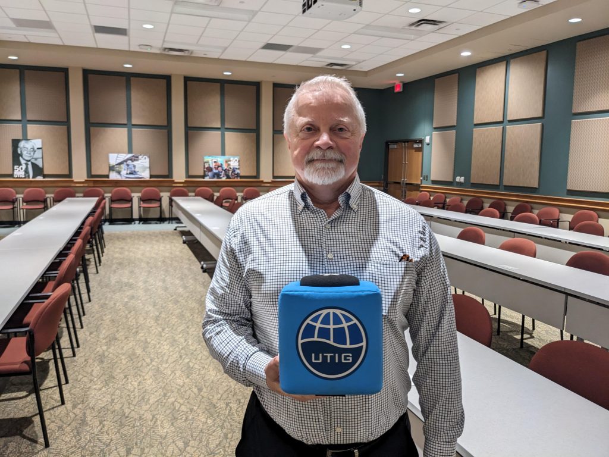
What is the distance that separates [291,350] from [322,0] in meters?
6.00

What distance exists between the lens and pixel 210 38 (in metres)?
9.37

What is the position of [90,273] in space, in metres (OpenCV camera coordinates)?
(-3.08, 0.65, 6.95)

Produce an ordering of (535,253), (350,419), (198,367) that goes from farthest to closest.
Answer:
1. (535,253)
2. (198,367)
3. (350,419)

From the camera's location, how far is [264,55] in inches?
426

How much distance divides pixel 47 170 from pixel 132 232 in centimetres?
327

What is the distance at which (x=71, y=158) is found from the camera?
40.3ft

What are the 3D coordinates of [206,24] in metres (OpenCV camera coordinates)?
(-1.71, -3.54, 8.38)

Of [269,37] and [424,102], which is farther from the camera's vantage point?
[424,102]

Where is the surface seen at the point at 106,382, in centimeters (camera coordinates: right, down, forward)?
(-151, 117, 368)

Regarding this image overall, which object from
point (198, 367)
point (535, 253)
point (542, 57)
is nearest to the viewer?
point (198, 367)

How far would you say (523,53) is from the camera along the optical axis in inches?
372

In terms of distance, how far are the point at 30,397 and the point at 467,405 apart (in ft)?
9.96

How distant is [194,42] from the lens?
967 cm

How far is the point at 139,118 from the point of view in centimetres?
1268

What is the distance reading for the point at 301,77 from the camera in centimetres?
1281

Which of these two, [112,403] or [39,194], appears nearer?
[112,403]

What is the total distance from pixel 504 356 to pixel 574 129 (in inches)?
301

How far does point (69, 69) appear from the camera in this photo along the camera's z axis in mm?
11898

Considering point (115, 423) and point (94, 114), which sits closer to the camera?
point (115, 423)

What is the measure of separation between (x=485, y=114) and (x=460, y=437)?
33.0ft

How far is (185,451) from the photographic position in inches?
111

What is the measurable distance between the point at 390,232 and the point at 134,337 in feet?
12.6
